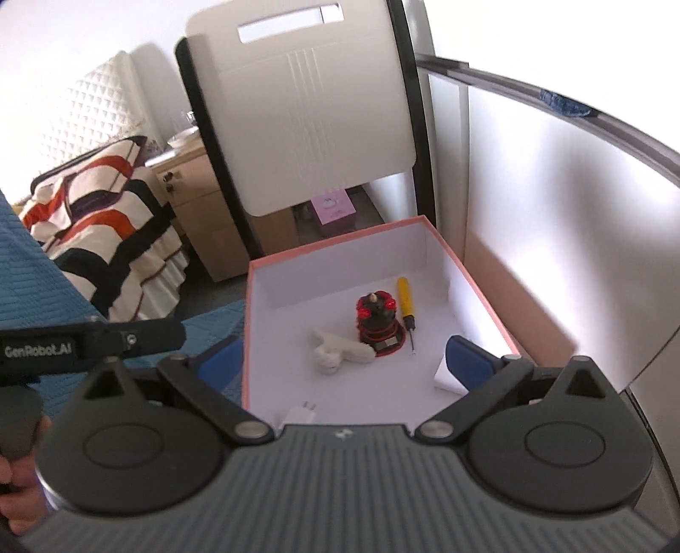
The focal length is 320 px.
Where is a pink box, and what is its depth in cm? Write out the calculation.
Position in the image: (334, 210)
Edge pixels: (316, 219), (353, 206)
Size in the image = √((353 - 316)² + (219 - 206)²) = 39 px
True size ≈ 16.8 cm
Distance = focal length · true size / size in the image = 320 · 16.8 / 39 = 137.8 cm
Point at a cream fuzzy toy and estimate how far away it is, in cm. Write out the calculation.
Position in the image: (336, 348)
Edge pixels: (314, 350), (368, 362)
Size in the image = √((368 - 314)² + (362 - 350)²) = 55 px
True size ≈ 8.1 cm
Distance = focal length · true size / size in the image = 320 · 8.1 / 55 = 47.1 cm
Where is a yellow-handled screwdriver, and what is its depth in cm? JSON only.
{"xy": [402, 285], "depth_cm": 53.9}
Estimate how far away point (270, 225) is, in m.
1.152
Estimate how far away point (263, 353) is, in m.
0.437
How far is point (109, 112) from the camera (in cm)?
91.6
